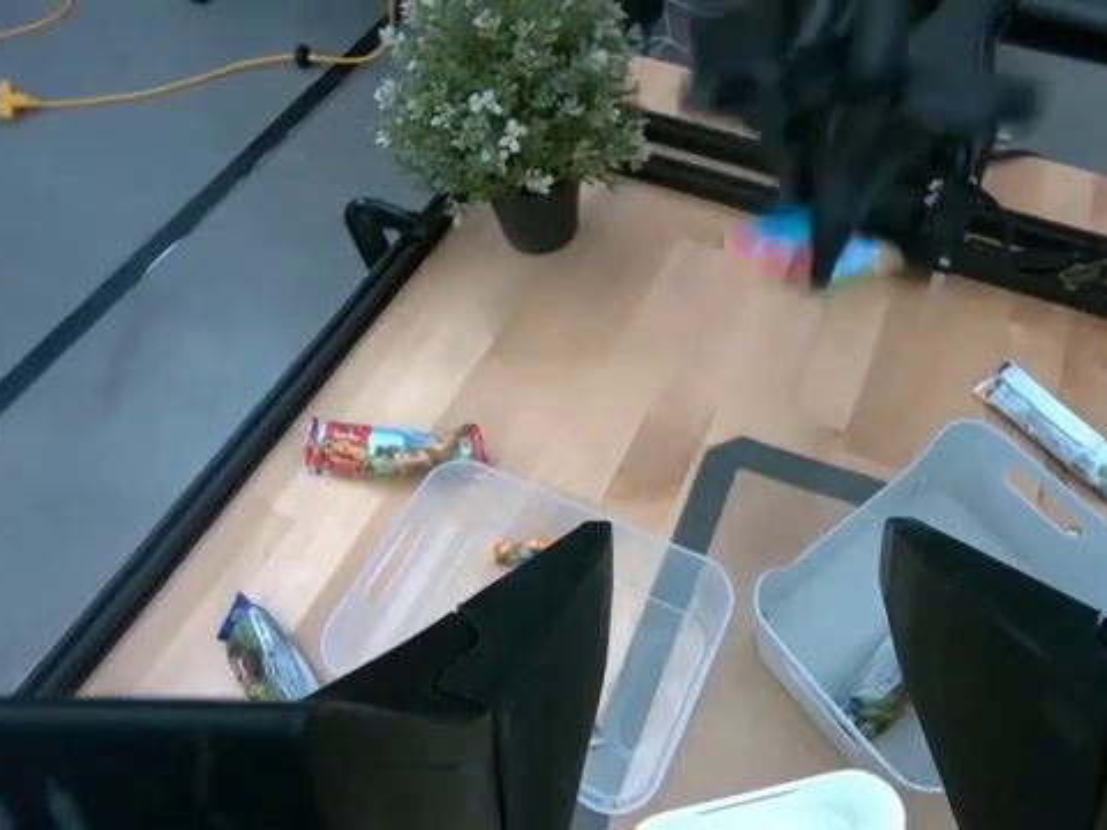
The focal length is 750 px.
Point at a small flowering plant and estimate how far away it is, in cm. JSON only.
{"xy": [508, 123], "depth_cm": 47.8}
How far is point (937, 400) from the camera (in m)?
0.574
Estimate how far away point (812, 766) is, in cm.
43.5
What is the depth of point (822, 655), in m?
0.463
